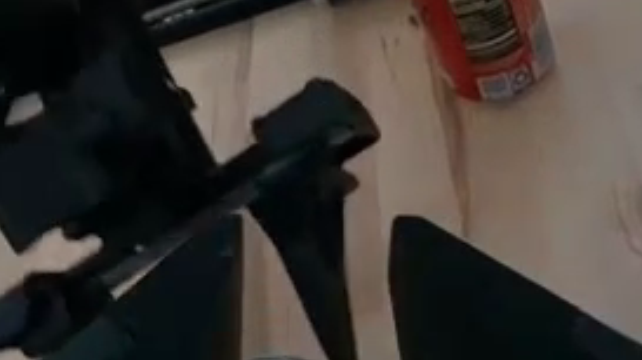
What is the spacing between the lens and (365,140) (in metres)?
0.307

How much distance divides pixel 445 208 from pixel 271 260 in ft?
0.353

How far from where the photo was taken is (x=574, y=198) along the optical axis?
404mm

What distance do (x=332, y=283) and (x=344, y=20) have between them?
312 millimetres

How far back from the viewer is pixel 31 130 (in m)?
0.257

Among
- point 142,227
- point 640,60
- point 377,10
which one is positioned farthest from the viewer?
point 377,10

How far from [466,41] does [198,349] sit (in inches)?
14.31

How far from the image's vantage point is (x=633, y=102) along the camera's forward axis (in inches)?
16.62

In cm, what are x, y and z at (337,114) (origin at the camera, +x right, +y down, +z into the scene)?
(0.5, -2.4, 27.7)

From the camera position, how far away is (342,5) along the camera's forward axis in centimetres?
56.2

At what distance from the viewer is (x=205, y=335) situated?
71mm

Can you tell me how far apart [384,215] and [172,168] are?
185 millimetres

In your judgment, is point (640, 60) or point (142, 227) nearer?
point (142, 227)

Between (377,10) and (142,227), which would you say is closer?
(142,227)

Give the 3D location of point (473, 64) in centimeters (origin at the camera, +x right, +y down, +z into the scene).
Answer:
(8.3, -6.4, 42.4)

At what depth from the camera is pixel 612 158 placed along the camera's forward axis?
1.340ft

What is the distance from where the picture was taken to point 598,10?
1.526 feet

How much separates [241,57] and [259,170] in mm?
307

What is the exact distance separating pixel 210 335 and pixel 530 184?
0.367 meters

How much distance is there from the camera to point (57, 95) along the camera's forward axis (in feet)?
0.867

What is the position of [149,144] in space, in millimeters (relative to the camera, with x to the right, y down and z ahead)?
(-63, -13, 275)

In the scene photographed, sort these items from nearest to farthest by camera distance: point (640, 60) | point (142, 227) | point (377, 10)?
1. point (142, 227)
2. point (640, 60)
3. point (377, 10)
